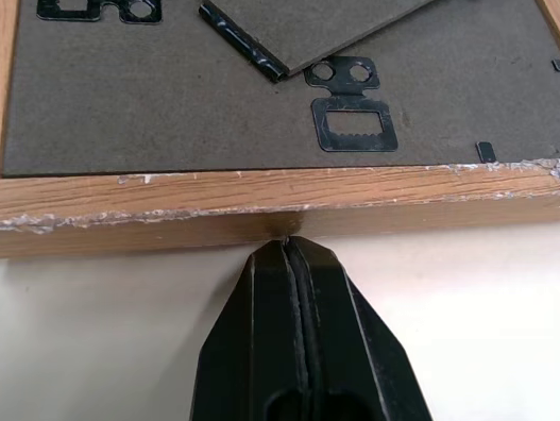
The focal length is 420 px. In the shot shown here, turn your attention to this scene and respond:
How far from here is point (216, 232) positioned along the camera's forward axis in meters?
0.087

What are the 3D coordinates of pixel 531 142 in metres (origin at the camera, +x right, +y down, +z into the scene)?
(0.066, -0.018, 0.114)

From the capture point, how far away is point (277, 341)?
2.44 inches

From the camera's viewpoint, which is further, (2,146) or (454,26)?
(454,26)

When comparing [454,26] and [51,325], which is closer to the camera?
[51,325]

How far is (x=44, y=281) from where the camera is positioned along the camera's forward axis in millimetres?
95

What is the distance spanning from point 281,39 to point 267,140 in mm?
29

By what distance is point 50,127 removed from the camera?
8.1 centimetres

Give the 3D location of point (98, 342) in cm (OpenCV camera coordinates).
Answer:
(-4.1, 3.0, 9.3)

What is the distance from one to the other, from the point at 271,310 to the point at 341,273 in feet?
0.050

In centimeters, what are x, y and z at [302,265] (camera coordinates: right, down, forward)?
(0.4, 1.0, 7.6)

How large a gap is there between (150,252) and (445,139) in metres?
0.079

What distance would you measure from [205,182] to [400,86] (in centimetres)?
6.1

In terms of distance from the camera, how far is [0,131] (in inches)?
3.03

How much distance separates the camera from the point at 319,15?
11.1cm

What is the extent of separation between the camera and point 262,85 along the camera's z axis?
99mm

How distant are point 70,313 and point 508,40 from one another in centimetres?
14.6

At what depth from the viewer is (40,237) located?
75 mm

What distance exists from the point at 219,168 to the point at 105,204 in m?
0.024

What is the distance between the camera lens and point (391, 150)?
0.332 ft

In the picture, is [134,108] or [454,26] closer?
[134,108]
